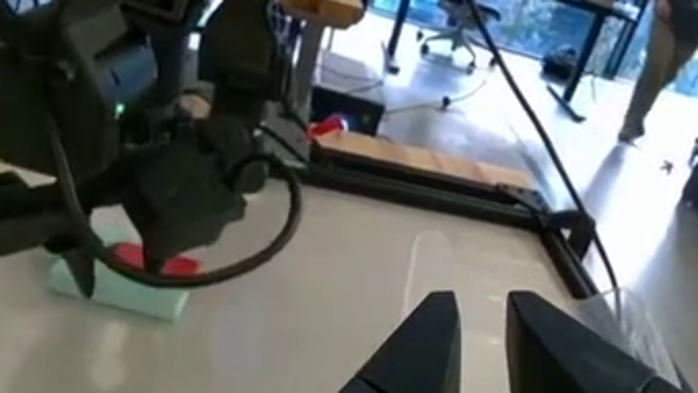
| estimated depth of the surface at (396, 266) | 62 centimetres |
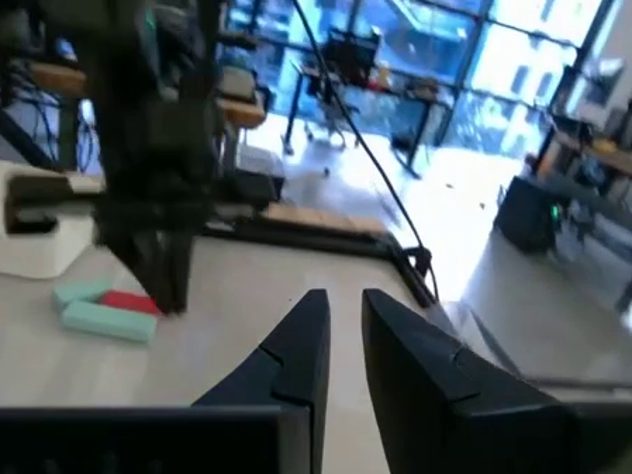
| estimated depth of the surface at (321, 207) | 316 centimetres |
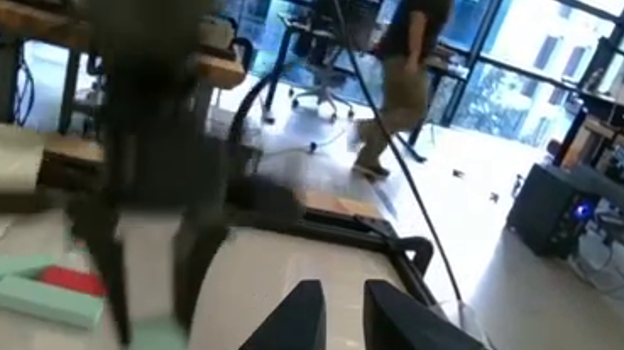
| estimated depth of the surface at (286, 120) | 416 centimetres |
